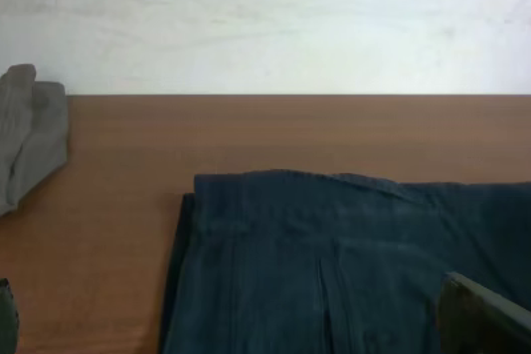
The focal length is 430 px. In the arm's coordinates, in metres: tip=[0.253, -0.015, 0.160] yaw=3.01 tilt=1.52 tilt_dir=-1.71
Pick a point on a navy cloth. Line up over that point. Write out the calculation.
Navy cloth: pixel (314, 256)
Where the gripper would land: below the picture
Error right in the picture ≈ 0.080 m
Error up in the picture ≈ 0.196 m
Picture right, in the arm's axes = (cos(yaw), sin(yaw)) = (cos(3.01), sin(3.01)) = (-0.991, 0.131)
Picture up, in the arm's axes = (-sin(yaw), cos(yaw)) = (-0.131, -0.991)
Move = error right × picture right + error up × picture up = 0.080 × (-0.991, 0.131) + 0.196 × (-0.131, -0.991) = (-0.105, -0.184) m
Target = tip + move = (0.253, -0.015) + (-0.105, -0.184) = (0.148, -0.199) m
Length of the move = √((-0.105)² + (-0.184)²) = 0.212 m
Already lined up (within 0.02 m)? 0.212 ≥ 0.02, so no
